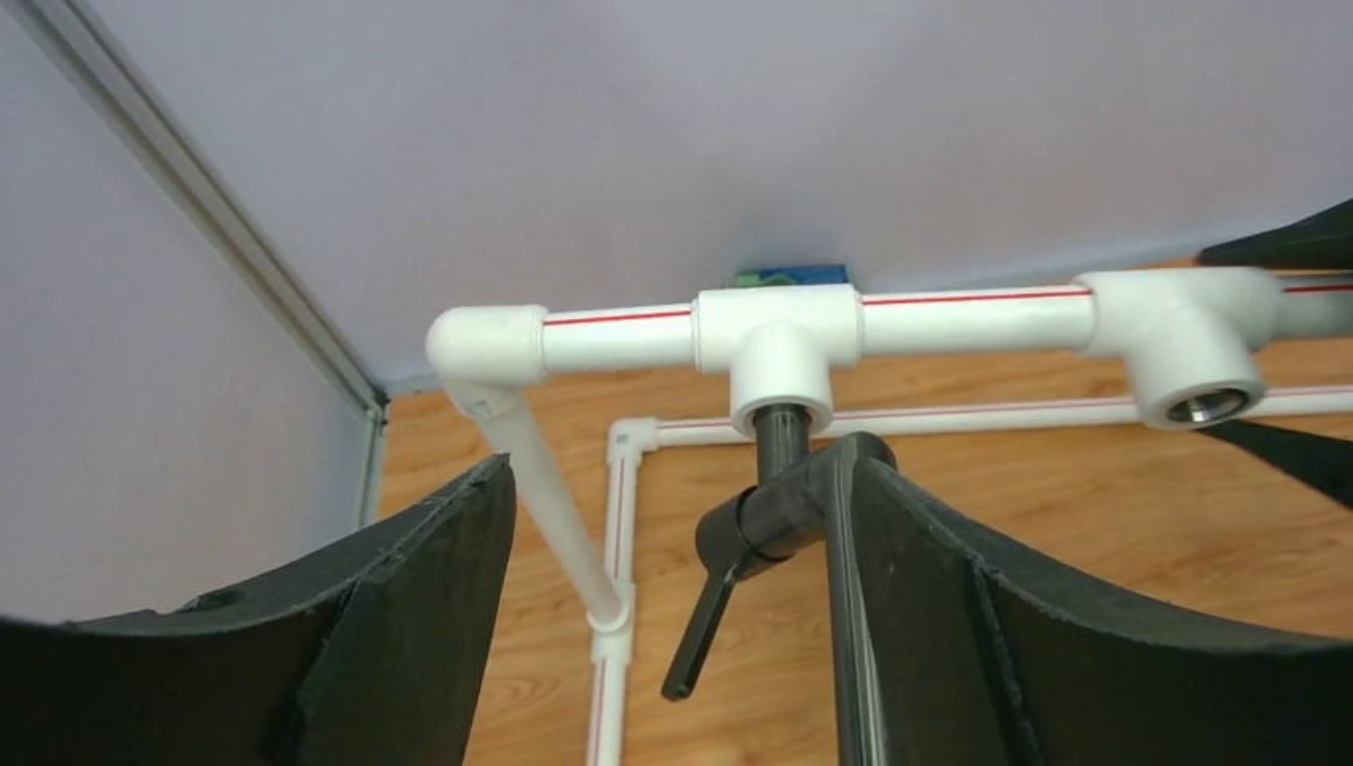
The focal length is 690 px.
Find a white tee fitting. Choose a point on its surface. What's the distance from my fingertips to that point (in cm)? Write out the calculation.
Where the fingertips would meet: pixel (682, 471), depth ≈ 14.9 cm
White tee fitting: pixel (1186, 319), depth ≈ 24.3 cm
Forward = object depth - fingertip depth = 24.3 - 14.9 = 9.4 cm
Right of the fingertips ≈ 17.9 cm
Down from the fingertips ≈ -4.2 cm
Straight-line distance = sqrt(forward^2 + right^2 + down^2) = sqrt(9.4^2 + 17.9^2 + (-4.2)^2) = 20.6 cm
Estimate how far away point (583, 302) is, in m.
0.741
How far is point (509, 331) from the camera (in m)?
0.275
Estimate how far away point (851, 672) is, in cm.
17.5
